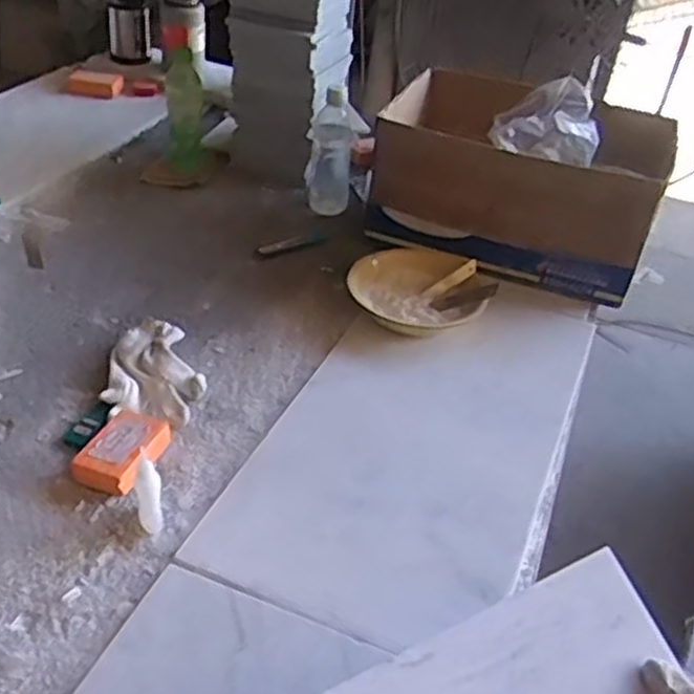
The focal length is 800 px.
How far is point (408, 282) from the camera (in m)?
1.074
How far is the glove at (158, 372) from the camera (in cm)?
94.8
